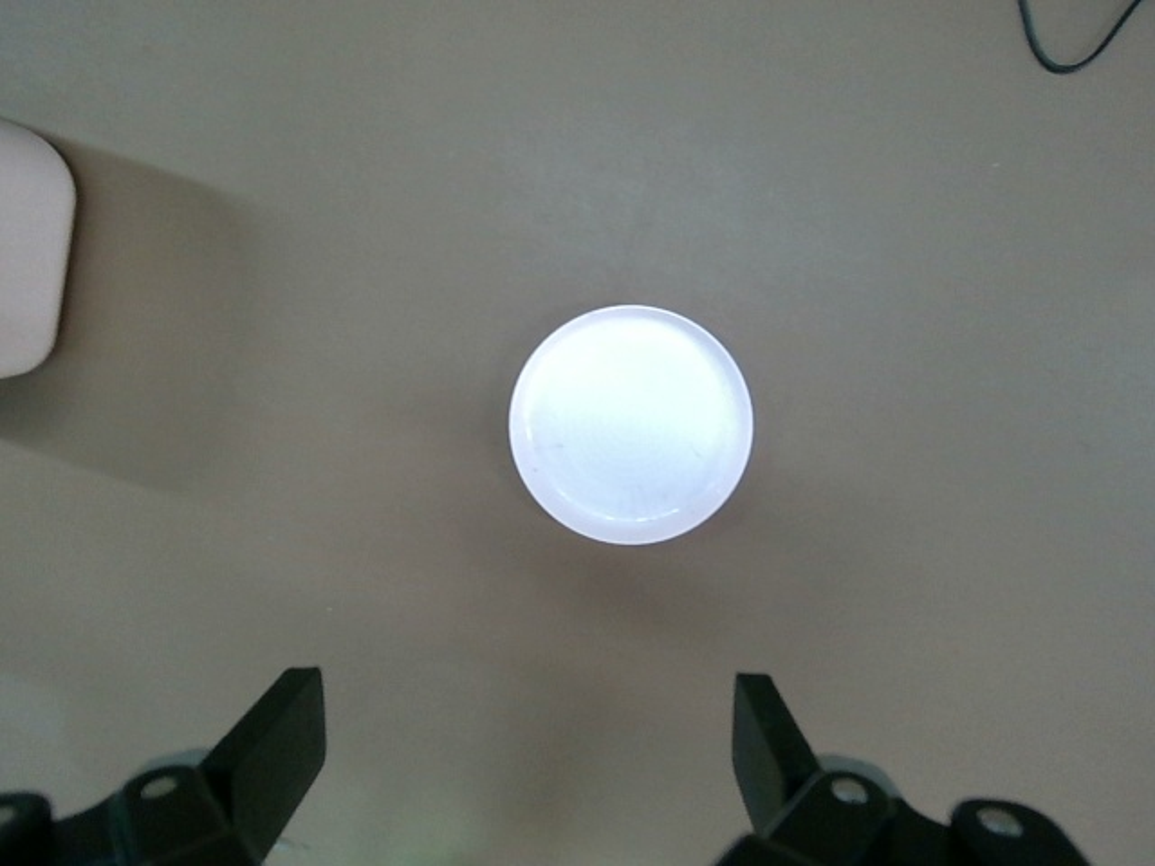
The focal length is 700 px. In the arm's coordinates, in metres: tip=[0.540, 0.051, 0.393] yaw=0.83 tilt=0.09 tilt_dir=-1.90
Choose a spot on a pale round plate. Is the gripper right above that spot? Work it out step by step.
Pale round plate: at (632, 415)
Spot straight below the gripper: (603, 436)
Error right in the image ~ 0.023 m
Error up in the image ~ 0.017 m
Image right, in the arm's axes = (cos(yaw), sin(yaw)) = (cos(0.83), sin(0.83)) = (0.675, 0.738)
Image up, in the arm's axes = (-sin(yaw), cos(yaw)) = (-0.738, 0.675)
Move = error right * image right + error up * image up = 0.023 * (0.675, 0.738) + 0.017 * (-0.738, 0.675) = (0.003, 0.028) m
New position = tip + move = (0.540, 0.051) + (0.003, 0.028) = (0.543, 0.079) m
Distance to move = sqrt(0.003**2 + 0.028**2) = 0.028 m
Lined up (within 0.02 m)? 0.028 >= 0.02, so no
